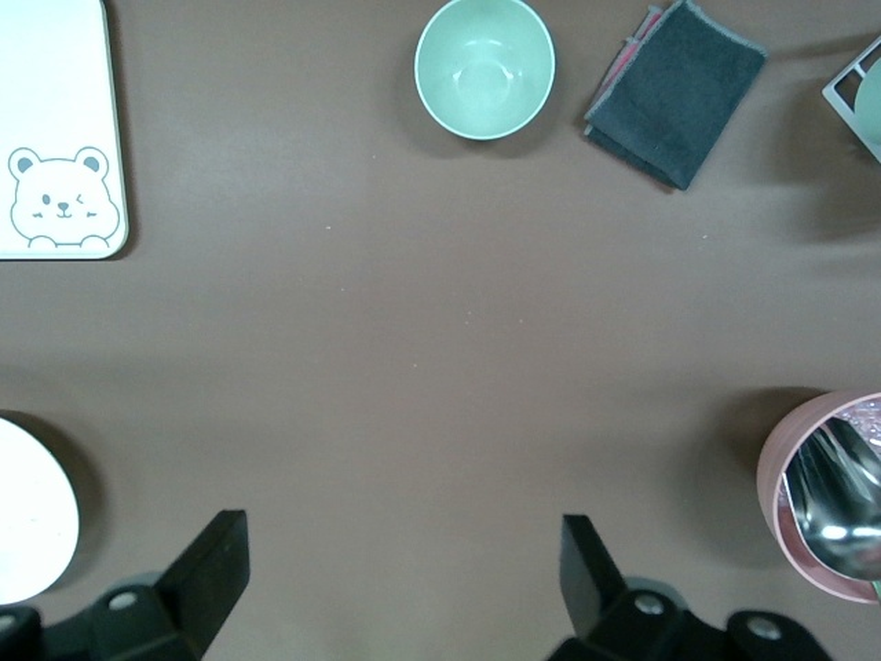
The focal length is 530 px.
Q: Is the pink bowl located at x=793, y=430 less than 40 in away from the gripper tips or not? Answer yes or no.
A: Yes
